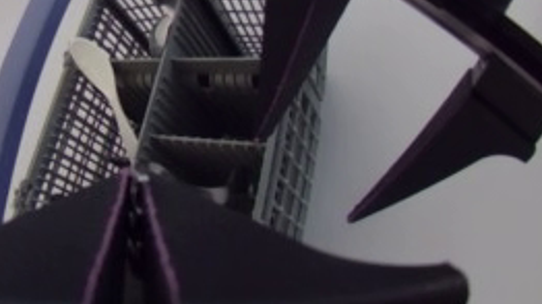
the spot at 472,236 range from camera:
30 centimeters.
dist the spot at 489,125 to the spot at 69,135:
25 centimeters.
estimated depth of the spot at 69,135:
29 centimeters.
